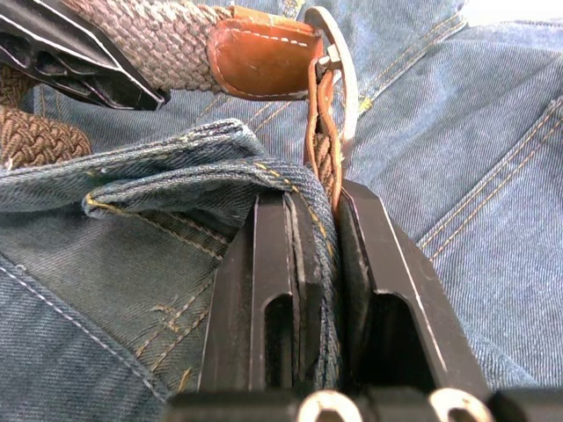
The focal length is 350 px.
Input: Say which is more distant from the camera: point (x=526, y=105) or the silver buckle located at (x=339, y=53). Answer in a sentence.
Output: Point (x=526, y=105) sits farther back.
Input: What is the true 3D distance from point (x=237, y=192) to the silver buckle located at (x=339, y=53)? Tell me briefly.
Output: 1.7 inches
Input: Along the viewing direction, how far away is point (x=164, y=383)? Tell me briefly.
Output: 3.4 inches or so.
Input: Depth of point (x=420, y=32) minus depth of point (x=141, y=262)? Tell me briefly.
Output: Approximately 4.6 inches.
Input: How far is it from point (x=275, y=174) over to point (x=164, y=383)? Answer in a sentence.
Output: It comes to 2.4 inches.
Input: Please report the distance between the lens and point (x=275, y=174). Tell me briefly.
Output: Roughly 3.0 inches.
